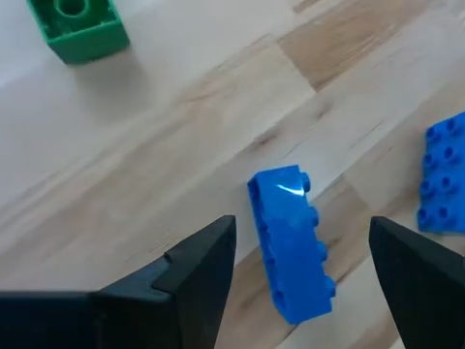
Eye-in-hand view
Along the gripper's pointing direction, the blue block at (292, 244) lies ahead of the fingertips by 17 millimetres.
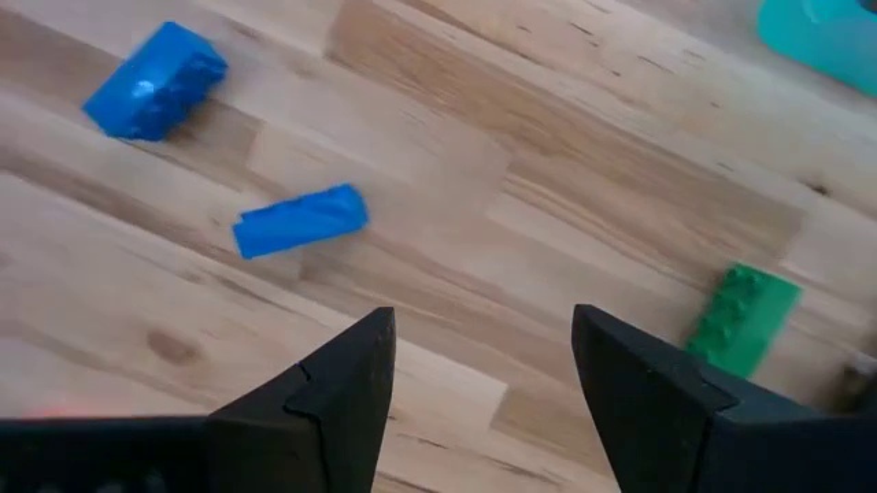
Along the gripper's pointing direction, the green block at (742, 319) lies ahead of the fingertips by 107 millimetres.
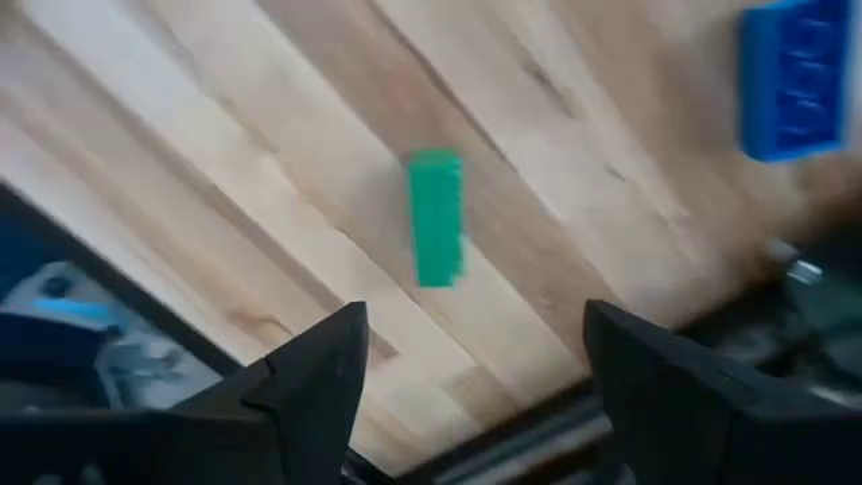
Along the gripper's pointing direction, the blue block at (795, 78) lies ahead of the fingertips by 96 millimetres.
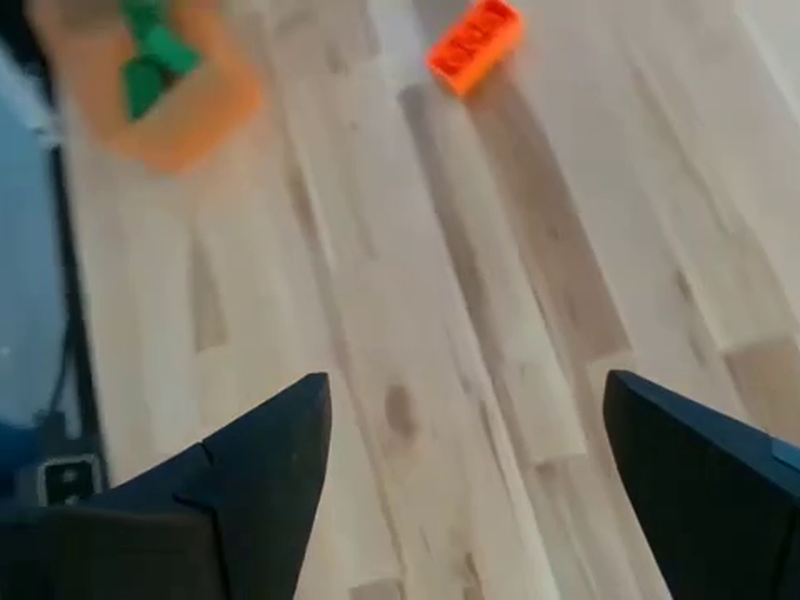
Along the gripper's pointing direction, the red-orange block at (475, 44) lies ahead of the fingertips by 311 millimetres.
